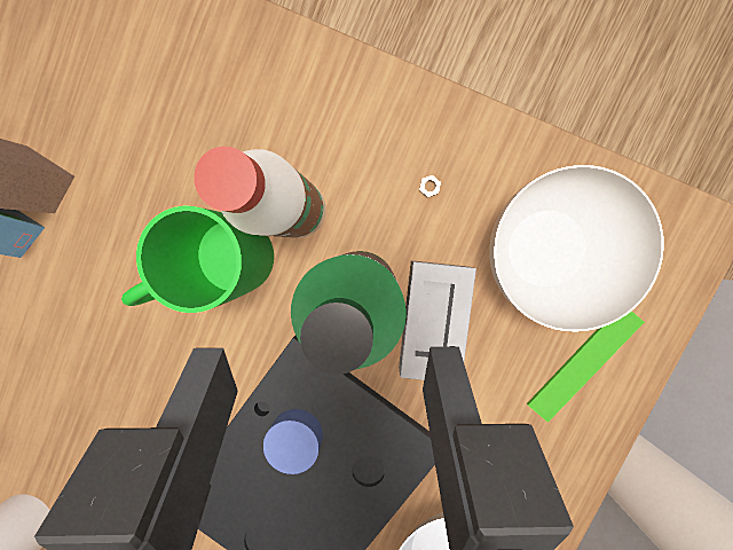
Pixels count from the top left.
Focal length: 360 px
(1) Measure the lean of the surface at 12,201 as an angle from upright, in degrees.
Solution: 0°
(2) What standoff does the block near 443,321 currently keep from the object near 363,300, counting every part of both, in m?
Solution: 0.010 metres
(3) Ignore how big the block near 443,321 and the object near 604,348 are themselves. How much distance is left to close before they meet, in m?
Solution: 0.070 metres
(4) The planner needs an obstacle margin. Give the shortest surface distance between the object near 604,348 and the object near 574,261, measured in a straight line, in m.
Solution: 0.037 metres
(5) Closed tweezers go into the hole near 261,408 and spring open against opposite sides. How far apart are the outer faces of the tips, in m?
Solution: 0.014 metres
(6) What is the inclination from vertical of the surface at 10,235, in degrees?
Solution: 0°
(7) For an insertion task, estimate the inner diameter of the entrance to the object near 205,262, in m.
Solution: 0.066 metres
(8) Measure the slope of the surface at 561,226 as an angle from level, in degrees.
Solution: 0°
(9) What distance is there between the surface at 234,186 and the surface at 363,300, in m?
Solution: 0.082 metres
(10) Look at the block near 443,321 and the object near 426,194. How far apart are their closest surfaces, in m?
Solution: 0.056 metres
